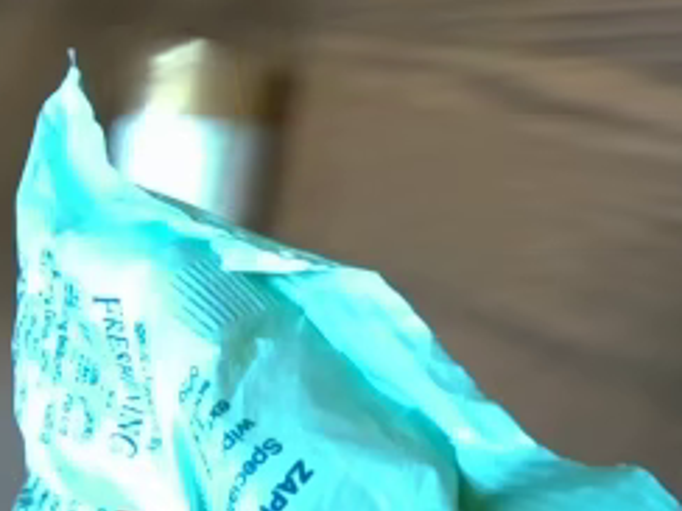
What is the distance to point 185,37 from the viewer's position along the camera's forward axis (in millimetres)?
384

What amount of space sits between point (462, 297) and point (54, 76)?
28.9 centimetres

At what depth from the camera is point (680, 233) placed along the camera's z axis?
226 millimetres

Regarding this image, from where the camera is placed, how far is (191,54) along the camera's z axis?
0.306 m

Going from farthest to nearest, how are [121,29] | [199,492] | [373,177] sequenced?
[121,29]
[373,177]
[199,492]

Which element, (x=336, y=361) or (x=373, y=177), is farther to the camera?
(x=373, y=177)

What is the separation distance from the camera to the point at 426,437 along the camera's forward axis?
95 millimetres

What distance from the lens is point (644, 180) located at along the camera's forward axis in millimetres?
233

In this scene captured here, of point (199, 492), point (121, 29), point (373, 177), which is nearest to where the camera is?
point (199, 492)

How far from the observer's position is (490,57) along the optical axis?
270 millimetres

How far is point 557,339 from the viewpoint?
248 millimetres

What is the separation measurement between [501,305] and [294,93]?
0.119 metres

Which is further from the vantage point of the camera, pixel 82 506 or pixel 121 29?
pixel 121 29

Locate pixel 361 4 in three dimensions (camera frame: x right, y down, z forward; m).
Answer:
(0.007, -0.086, 0.309)

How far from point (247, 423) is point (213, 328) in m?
0.012

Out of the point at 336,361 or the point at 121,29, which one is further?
the point at 121,29

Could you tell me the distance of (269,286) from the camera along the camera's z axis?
0.106 meters

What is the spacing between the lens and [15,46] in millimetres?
502

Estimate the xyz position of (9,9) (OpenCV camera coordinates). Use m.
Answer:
(-0.190, -0.141, 0.511)

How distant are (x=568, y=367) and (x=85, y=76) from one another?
0.981 ft

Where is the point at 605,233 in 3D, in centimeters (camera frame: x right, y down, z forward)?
(6.9, -0.6, 24.0)

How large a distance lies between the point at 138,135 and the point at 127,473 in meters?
0.229

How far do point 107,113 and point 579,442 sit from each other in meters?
0.279
